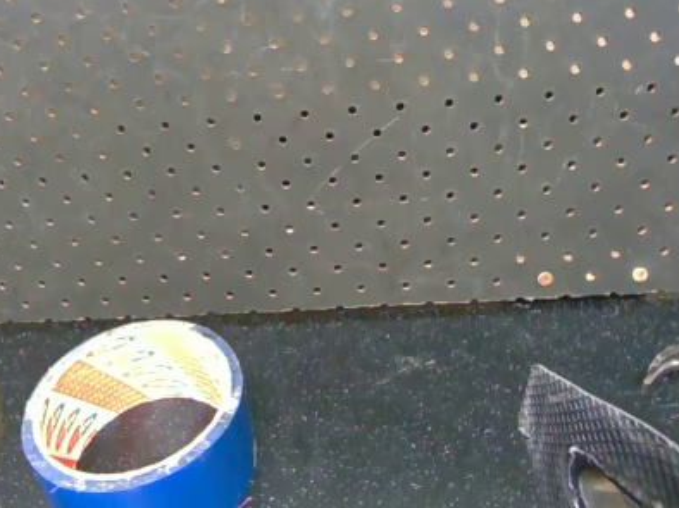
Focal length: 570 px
What is the two-direction offset between the gripper axis and the blue tape roll at 138,415? In centimetres, please.
Answer:
Left 6.5 centimetres; down 15.6 centimetres.
Tell me the distance from the viewpoint to the blue tape roll at 138,415. In centimetres, please.
Answer:
28.5 centimetres.
